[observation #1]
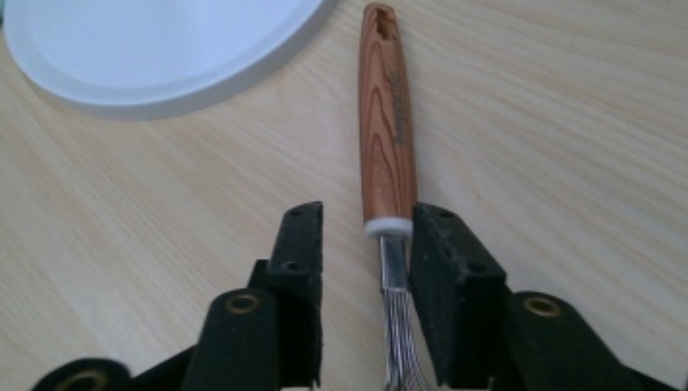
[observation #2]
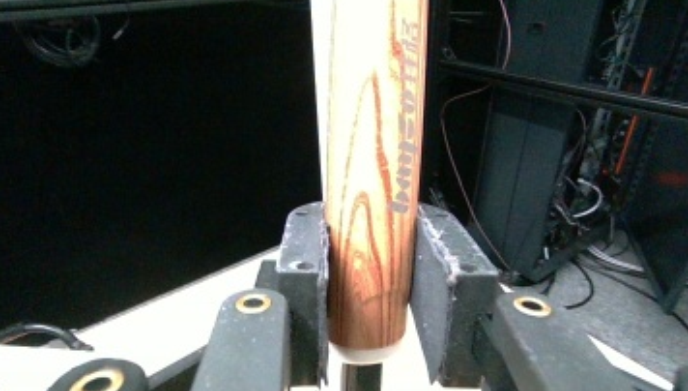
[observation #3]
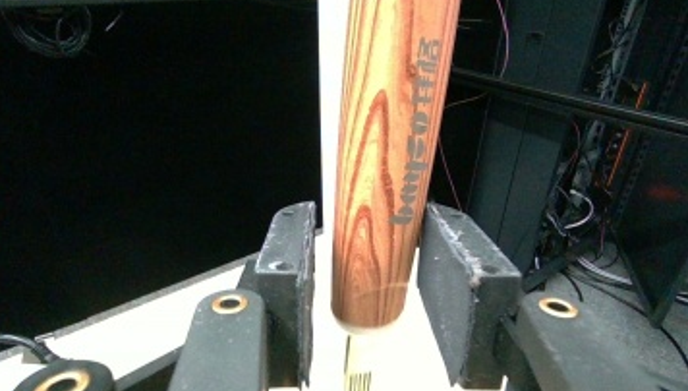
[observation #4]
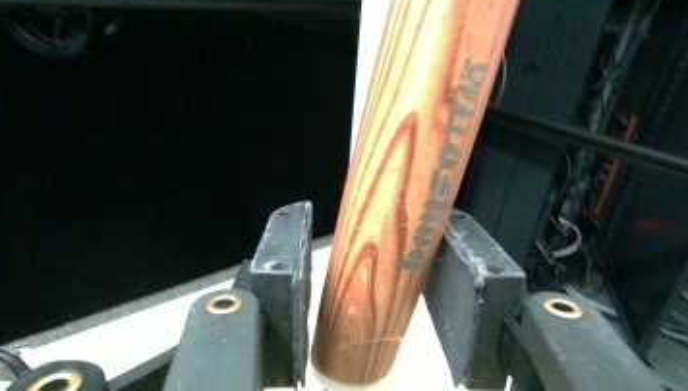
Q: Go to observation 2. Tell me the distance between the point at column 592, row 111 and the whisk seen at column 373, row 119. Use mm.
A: About 1608 millimetres
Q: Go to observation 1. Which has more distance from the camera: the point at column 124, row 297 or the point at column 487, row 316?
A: The point at column 124, row 297
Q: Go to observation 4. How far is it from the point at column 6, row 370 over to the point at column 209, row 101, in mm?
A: About 926 millimetres
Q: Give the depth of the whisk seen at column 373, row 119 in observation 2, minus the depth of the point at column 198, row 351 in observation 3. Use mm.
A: 29 millimetres
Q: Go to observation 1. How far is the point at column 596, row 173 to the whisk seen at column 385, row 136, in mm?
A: About 86 millimetres
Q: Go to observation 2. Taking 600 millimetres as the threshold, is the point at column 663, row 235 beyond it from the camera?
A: Yes
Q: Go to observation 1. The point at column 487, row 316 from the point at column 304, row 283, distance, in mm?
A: About 32 millimetres
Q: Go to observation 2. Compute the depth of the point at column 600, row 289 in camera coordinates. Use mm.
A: About 1547 millimetres
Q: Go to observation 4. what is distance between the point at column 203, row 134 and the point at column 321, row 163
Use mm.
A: About 430 millimetres
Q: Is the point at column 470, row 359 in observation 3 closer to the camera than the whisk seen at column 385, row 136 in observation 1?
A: Yes
